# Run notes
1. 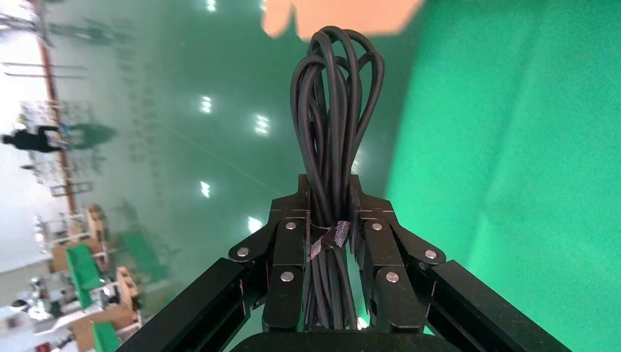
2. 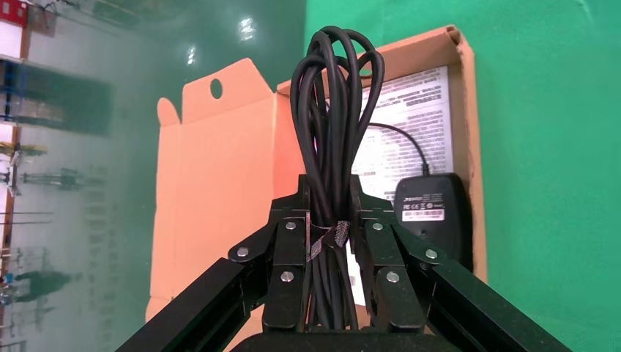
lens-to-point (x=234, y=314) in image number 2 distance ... 10.0 centimetres.
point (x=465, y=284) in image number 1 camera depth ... 9.3 centimetres.
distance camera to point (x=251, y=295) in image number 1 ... 10.5 centimetres.
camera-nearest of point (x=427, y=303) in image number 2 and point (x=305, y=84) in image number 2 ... Point (x=427, y=303) in image number 2.
